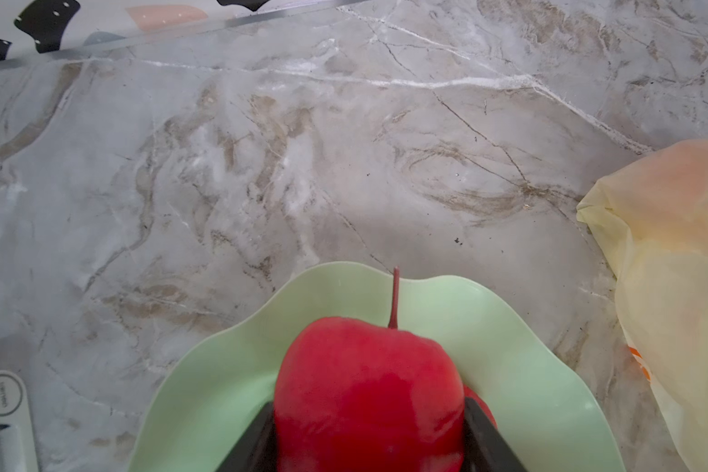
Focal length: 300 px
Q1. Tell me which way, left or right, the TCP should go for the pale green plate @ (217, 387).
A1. left

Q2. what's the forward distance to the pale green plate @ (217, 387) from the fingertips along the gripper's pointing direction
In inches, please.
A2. ~1.2 inches

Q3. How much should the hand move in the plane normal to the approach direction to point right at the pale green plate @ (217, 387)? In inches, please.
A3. 2.6 inches left / 1.1 inches down

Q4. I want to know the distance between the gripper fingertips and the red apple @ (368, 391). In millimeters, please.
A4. ~29 millimeters

